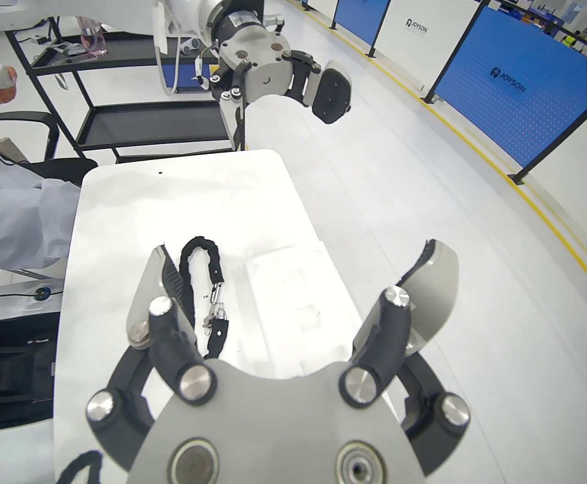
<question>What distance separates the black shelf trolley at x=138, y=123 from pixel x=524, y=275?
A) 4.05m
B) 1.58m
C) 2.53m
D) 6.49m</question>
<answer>C</answer>
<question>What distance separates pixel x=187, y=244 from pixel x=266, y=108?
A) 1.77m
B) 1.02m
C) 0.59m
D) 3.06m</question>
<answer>A</answer>
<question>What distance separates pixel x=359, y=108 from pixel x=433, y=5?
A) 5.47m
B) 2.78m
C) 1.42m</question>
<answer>C</answer>
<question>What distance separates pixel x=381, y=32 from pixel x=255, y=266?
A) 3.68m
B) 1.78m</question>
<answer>A</answer>
